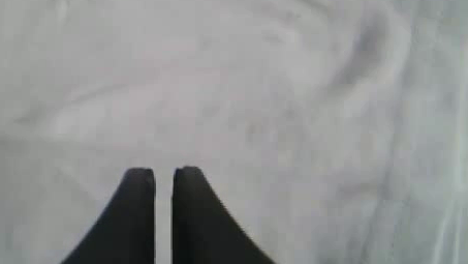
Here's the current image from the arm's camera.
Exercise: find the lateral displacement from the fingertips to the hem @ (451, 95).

Right: 10.2 cm.

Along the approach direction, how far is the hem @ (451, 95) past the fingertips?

6.5 cm.

